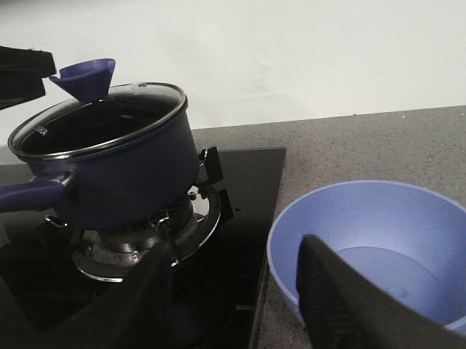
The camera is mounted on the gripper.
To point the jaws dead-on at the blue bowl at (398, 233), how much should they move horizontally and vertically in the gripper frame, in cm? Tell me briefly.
Move the gripper 14 cm right and 9 cm down.

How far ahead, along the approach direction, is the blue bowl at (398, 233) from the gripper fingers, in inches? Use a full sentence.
The fingertips would draw level with the blue bowl at (398, 233) after a forward move of 7 in.

